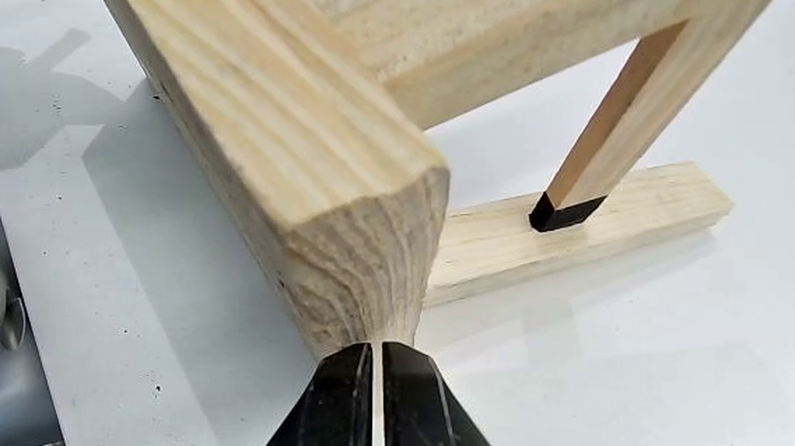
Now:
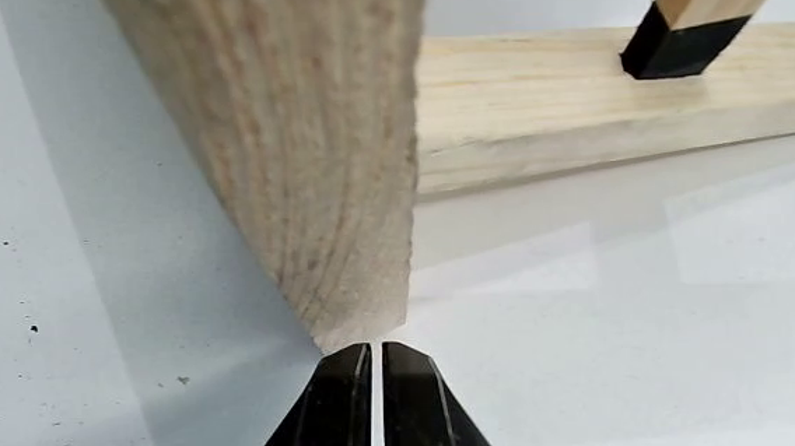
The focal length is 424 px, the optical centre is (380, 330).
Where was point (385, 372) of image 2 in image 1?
on the gripper
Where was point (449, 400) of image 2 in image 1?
on the gripper
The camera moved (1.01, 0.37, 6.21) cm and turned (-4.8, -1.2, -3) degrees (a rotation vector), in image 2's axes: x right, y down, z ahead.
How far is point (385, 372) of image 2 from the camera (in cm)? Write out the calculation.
In image 1: it moves with the camera, so can't triangulate
Depth ≈ 8.1 cm
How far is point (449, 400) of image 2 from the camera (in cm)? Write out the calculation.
In image 1: it moves with the camera, so can't triangulate
Depth ≈ 7.3 cm
